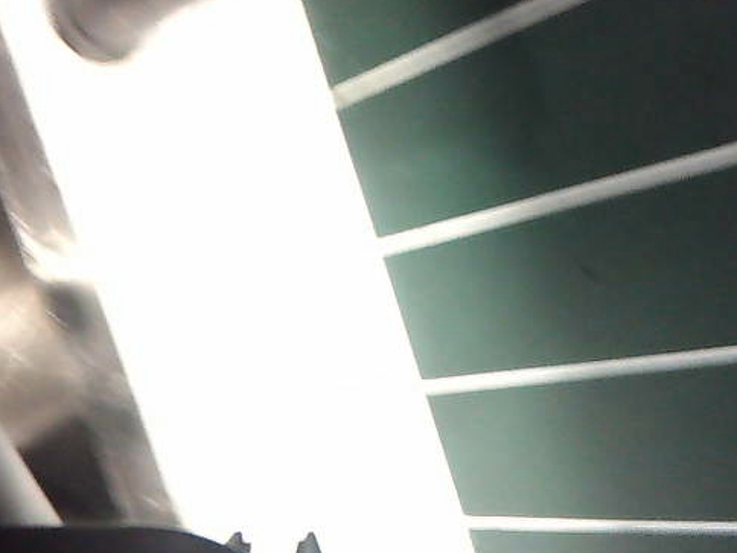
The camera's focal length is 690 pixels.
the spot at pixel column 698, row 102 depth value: 265 mm
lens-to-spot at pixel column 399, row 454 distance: 357 mm
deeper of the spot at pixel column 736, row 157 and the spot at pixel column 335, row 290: the spot at pixel column 335, row 290
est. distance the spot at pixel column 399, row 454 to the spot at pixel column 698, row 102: 211 mm
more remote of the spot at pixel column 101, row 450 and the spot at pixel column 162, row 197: the spot at pixel column 162, row 197
